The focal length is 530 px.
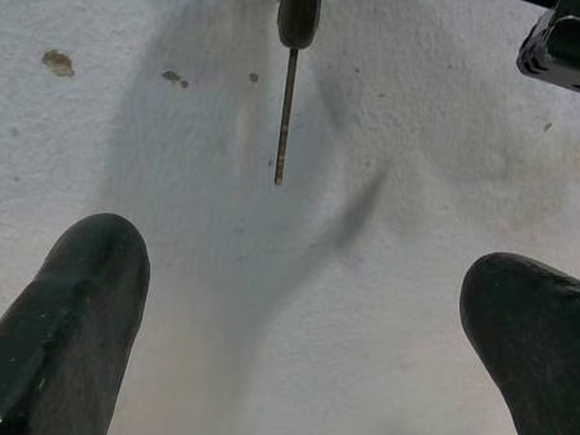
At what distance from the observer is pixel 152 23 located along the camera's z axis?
16.5 cm

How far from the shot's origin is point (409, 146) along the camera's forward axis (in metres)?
0.230

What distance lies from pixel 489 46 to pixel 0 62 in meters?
0.181

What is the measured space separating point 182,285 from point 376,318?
0.372 ft

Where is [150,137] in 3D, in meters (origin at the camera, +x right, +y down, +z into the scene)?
(-0.049, -0.028, 0.183)

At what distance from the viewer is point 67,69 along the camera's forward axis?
0.534ft

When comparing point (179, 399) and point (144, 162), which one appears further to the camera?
point (179, 399)

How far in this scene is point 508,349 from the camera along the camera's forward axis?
89mm

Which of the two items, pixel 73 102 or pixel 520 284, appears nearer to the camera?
pixel 520 284

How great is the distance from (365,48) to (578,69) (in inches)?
3.43

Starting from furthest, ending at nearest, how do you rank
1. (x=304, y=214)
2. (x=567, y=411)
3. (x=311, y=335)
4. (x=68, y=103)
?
(x=311, y=335) > (x=304, y=214) > (x=68, y=103) > (x=567, y=411)

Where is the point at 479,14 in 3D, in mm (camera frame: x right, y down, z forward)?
(74, -79, 208)

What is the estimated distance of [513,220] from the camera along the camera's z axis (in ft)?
0.916

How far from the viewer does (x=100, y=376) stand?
0.074 meters

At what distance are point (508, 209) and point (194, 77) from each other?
17.9cm

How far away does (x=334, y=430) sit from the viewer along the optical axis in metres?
0.319

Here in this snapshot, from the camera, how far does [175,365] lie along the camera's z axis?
243mm

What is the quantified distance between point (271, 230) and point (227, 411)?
11.3cm

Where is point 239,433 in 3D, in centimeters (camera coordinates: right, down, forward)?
(-2.8, 12.1, 28.7)

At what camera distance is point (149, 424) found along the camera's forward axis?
10.11 inches

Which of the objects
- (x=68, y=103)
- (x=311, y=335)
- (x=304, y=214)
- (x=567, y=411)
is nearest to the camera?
(x=567, y=411)

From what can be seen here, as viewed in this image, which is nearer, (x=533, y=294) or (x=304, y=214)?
(x=533, y=294)

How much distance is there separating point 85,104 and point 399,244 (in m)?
0.158
